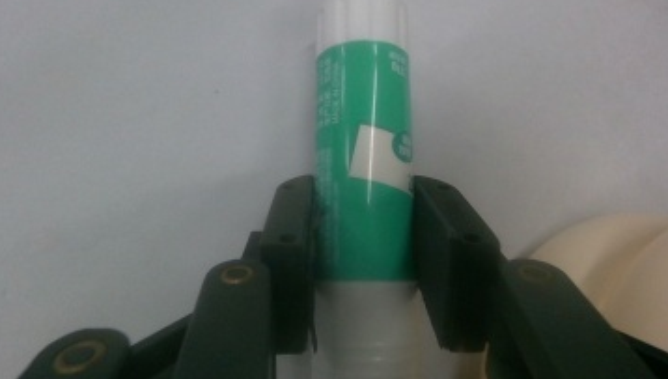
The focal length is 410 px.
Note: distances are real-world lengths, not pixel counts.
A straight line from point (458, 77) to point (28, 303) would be 13 centimeters long.
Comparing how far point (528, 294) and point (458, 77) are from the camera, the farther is point (458, 77).
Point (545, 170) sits 14 centimeters from the camera.
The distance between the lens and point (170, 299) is 10 centimeters.
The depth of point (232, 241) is 11 centimeters.
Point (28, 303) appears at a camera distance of 9 centimeters.
